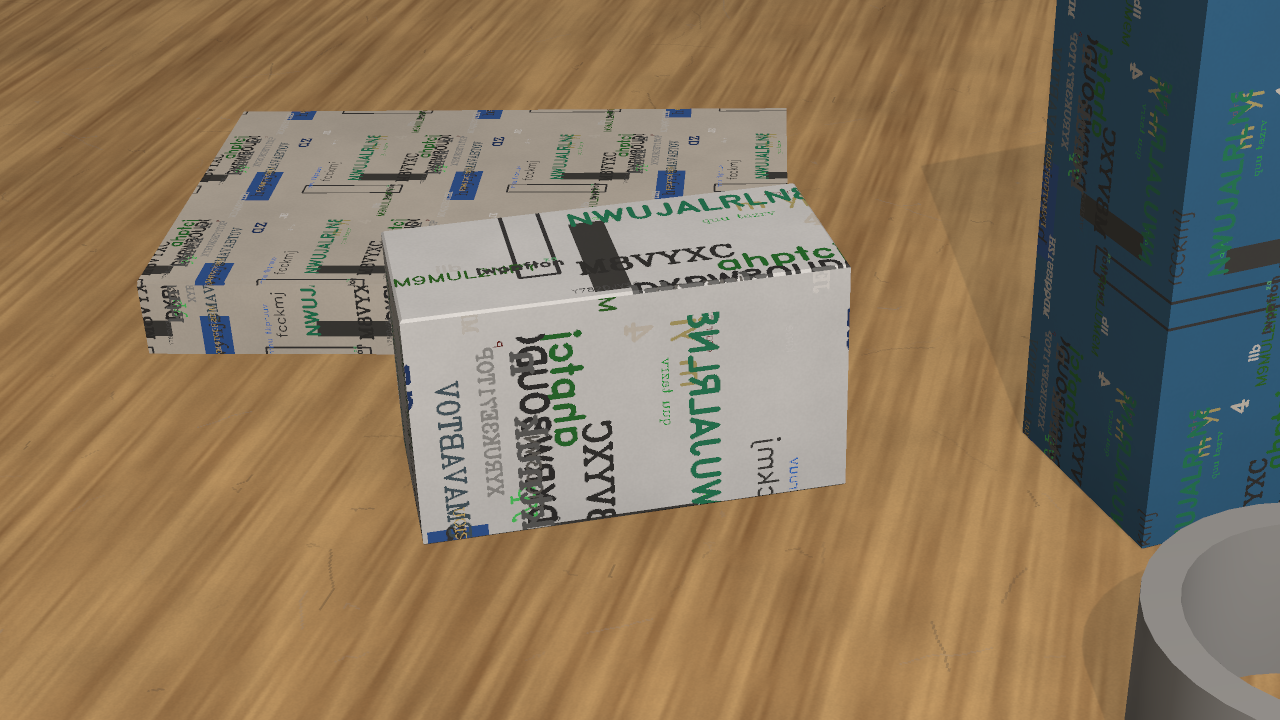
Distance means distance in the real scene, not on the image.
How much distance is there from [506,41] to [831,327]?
16.69 inches

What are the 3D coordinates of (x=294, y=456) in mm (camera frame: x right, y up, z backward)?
(-111, -31, -610)

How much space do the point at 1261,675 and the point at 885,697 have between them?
10.0 cm

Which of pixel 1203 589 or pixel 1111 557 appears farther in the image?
pixel 1111 557

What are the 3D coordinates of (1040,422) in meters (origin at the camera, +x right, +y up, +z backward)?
(0.125, -0.020, -0.594)

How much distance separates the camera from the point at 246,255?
2.211ft

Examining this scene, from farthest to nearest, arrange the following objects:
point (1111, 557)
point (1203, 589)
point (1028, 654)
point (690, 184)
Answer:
point (690, 184) > point (1111, 557) > point (1028, 654) > point (1203, 589)

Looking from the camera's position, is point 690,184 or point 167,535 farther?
point 690,184

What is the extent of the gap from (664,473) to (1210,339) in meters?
0.162

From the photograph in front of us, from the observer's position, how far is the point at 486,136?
2.494ft

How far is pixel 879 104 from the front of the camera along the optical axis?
2.788 ft

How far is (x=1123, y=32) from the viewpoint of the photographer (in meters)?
0.507

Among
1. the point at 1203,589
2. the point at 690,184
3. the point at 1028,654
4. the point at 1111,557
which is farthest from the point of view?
the point at 690,184

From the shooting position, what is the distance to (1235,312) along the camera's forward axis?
520 mm

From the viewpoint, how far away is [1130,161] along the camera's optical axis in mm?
516

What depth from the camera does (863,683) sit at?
0.504 metres

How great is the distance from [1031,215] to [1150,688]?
331mm

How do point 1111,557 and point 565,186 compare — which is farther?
point 565,186

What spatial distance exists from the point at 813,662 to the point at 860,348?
0.567ft

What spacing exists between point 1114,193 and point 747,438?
0.129 metres

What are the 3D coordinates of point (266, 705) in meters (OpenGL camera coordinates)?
(-0.099, -0.091, -0.504)

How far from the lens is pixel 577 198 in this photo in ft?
2.318

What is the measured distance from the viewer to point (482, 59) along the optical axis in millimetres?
915
